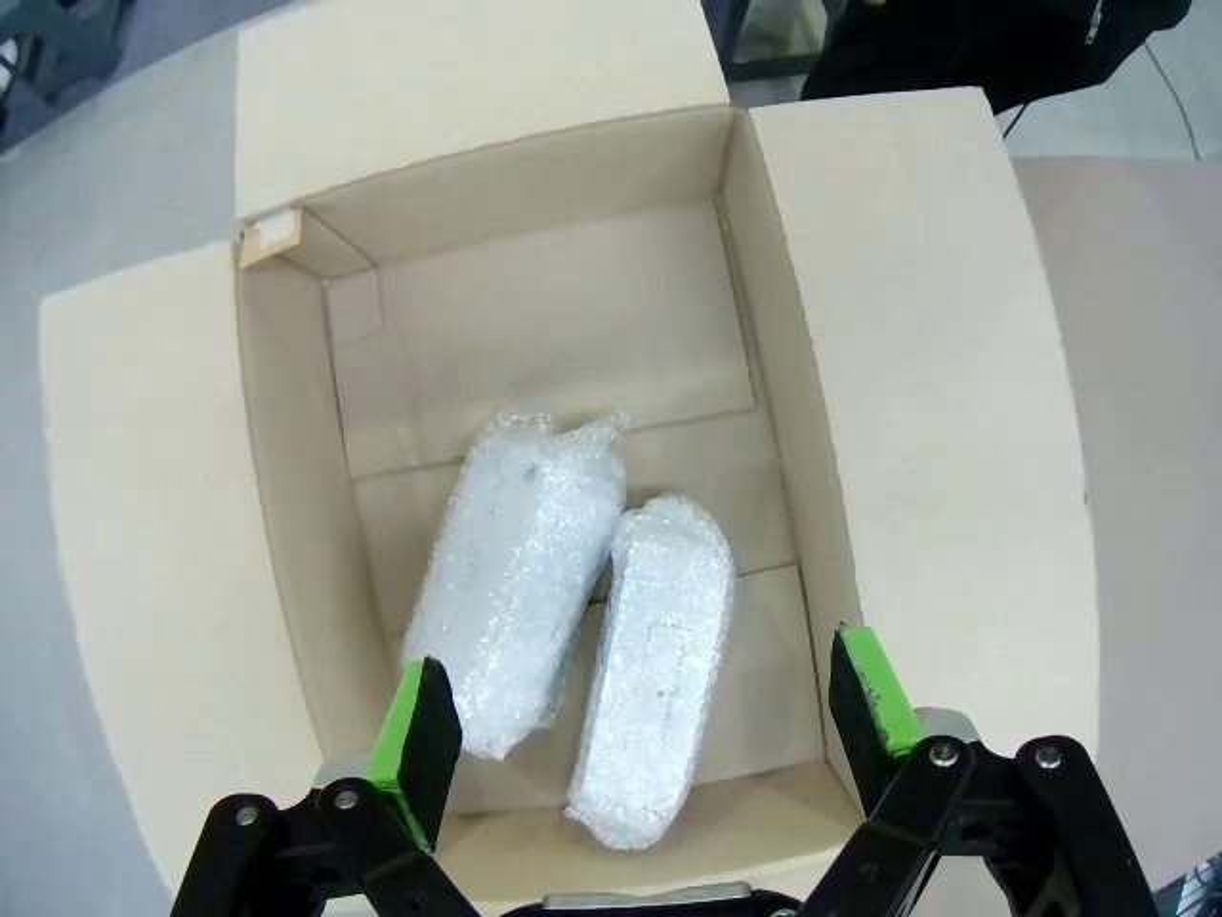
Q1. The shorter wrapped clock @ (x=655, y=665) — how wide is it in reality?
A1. 5.5 cm

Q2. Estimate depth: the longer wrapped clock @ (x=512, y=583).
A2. 30.6 cm

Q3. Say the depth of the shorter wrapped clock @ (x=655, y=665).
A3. 30.4 cm

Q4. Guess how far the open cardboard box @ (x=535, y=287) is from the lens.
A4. 38.3 cm

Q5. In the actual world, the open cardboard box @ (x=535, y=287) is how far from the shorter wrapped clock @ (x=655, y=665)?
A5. 21.7 cm

